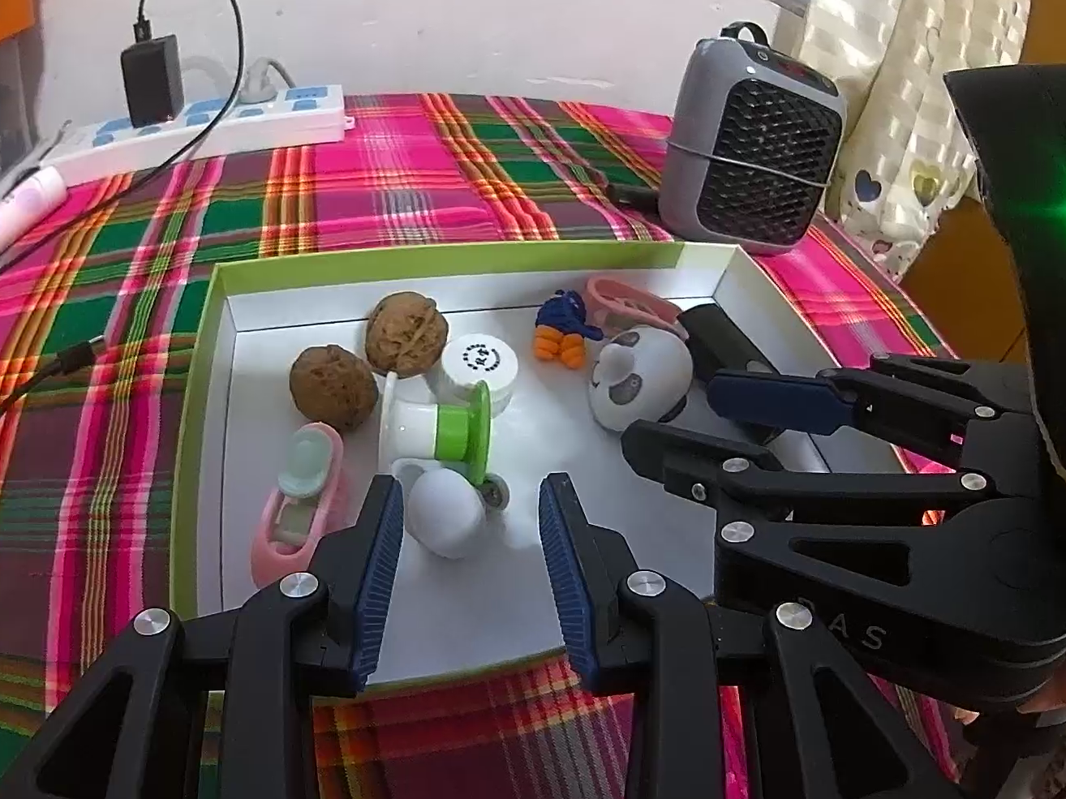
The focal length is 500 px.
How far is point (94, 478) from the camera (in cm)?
13.7
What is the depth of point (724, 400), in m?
0.17
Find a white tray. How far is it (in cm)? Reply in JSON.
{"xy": [485, 610], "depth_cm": 13.0}
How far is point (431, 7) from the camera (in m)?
0.41
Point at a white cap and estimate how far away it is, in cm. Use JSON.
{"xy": [476, 357], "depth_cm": 17.1}
